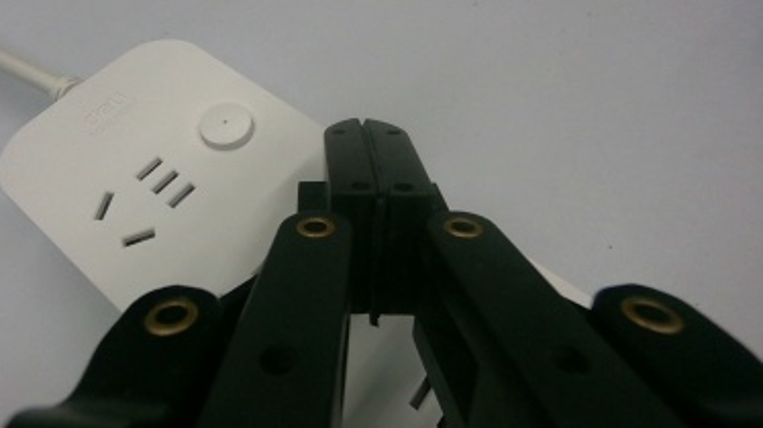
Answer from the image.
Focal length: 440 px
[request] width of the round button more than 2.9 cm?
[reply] No
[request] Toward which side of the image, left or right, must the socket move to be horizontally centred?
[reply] Right
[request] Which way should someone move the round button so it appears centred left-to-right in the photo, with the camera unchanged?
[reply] Right
